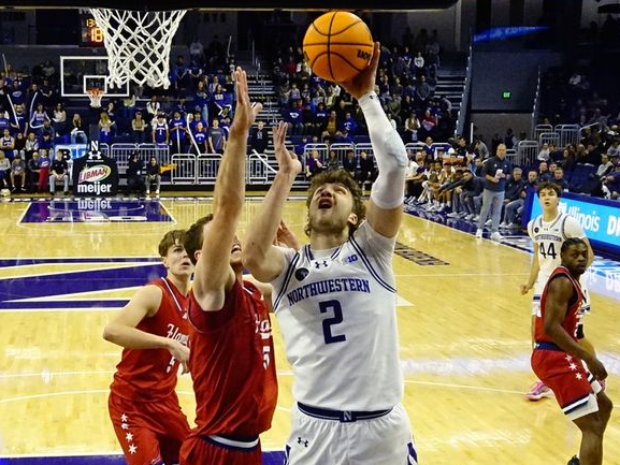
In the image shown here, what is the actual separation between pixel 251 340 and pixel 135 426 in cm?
118

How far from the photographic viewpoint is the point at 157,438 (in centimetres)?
489

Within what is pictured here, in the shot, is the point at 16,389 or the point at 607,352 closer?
the point at 16,389

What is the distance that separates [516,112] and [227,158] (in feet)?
111

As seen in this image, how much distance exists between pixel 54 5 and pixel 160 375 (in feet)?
10.0

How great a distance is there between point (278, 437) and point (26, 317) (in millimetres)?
5287

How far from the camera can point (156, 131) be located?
94.4 feet

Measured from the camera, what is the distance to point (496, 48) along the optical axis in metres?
36.5

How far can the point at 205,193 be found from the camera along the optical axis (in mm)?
28508

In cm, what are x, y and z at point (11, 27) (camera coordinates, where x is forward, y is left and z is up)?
(3548, 1030, 708)

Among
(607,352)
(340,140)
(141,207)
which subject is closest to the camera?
(607,352)

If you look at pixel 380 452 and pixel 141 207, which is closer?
pixel 380 452

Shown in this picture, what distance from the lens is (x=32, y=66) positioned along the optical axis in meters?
33.7

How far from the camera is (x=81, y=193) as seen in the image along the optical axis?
26.9 metres

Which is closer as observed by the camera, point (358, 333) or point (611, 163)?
point (358, 333)

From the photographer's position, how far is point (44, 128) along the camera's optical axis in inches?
1118

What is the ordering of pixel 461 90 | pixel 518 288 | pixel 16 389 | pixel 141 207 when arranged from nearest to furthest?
pixel 16 389 → pixel 518 288 → pixel 141 207 → pixel 461 90

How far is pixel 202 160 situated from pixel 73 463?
73.1 feet

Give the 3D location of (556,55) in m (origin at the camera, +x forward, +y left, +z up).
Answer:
(36.48, -8.48, 6.12)

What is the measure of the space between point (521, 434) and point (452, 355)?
2.46m

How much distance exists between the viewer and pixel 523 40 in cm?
3745

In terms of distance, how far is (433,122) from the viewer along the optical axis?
103ft

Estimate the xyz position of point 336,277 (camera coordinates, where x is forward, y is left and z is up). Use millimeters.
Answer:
(4039, -104, -176)
